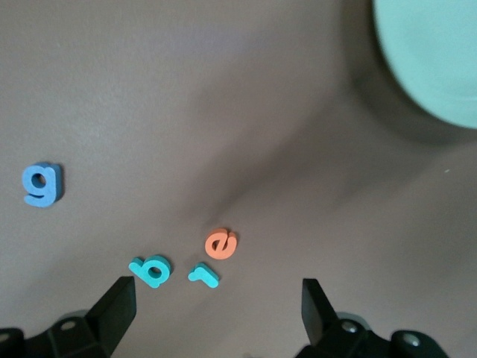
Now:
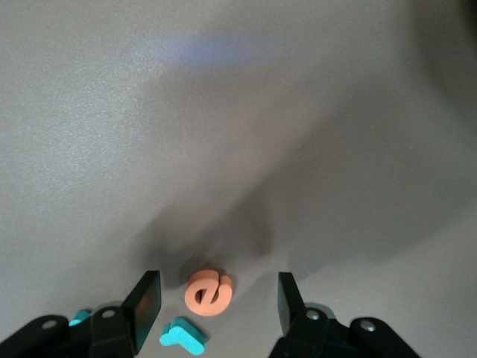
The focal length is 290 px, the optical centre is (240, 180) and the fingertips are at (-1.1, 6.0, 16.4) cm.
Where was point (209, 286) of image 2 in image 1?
[221, 238]
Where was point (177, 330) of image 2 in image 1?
[200, 270]
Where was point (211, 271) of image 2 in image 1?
[222, 228]
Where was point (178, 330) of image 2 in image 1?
[200, 269]
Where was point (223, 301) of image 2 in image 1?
[231, 249]
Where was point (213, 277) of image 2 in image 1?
[224, 232]
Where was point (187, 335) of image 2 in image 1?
[206, 273]
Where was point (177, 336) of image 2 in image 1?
[200, 274]
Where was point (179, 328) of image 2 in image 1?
[201, 268]
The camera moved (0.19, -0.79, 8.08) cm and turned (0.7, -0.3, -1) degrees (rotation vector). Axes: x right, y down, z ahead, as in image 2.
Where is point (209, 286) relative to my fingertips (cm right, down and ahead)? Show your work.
Same point in image 1: (221, 238)
Lens distortion: small
With the camera's turn undone = (221, 238) rotated by (-0.7, 0.3, 1) degrees = (221, 241)
Disparity in y = 241 − 286 = -45 px
Pixels from centre = 241 − 180 = 61 px
Depth = (focal length × move down − pixels from centre × move ahead) / disparity = (290 × (-0.79) − 61 × 8.08) / (-45) = (-229.1 − 492.88) / (-45) = -721.98 / (-45) = 16.0 cm
Right of the camera = (x − centre x) × depth / focal length = (209 − 240) × 16.0 / 290 = -1.7 cm
Down from the camera = (y − centre y) × depth / focal length = (286 − 180) × 16.0 / 290 = 5.8 cm
Offset = (right, down, depth) − fingertips = (-1.7, 5.8, 16.0) − (-1.1, 6.0, 16.4) = (-0.6, -0.2, -0.4) cm
If I closed now, would that point be between the fingertips? yes
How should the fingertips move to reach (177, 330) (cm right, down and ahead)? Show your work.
Same point in image 1: (200, 270)
Lens distortion: small
With the camera's turn undone = (200, 270) rotated by (-0.7, 0.3, 1) degrees = (200, 273)
Disparity in y = 273 − 330 = -57 px
Pixels from centre = 273 − 180 = 93 px
Depth = (focal length × move down − pixels from centre × move ahead) / disparity = (290 × (-0.79) − 93 × 8.08) / (-57) = (-229.1 − 751.44) / (-57) = -980.54 / (-57) = 17.2 cm
Right of the camera = (x − centre x) × depth / focal length = (177 − 240) × 17.2 / 290 = -3.7 cm
Down from the camera = (y − centre y) × depth / focal length = (330 − 180) × 17.2 / 290 = 8.9 cm
Offset = (right, down, depth) − fingertips = (-3.7, 8.9, 17.2) − (-1.1, 6.0, 16.4) = (-2.6, 2.9, 0.8) cm
If I closed now, would that point be between the fingertips? no
